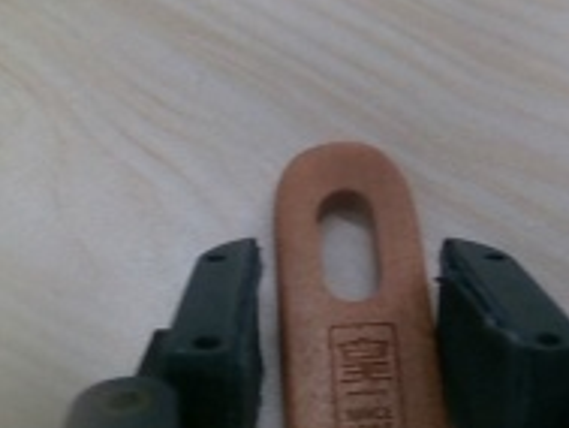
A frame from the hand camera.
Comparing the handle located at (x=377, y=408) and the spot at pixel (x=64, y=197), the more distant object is the spot at pixel (x=64, y=197).
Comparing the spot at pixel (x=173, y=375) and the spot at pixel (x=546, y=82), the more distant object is the spot at pixel (x=546, y=82).
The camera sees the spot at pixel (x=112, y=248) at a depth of 118 mm.
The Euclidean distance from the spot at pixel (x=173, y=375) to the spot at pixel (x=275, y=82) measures 77 mm.
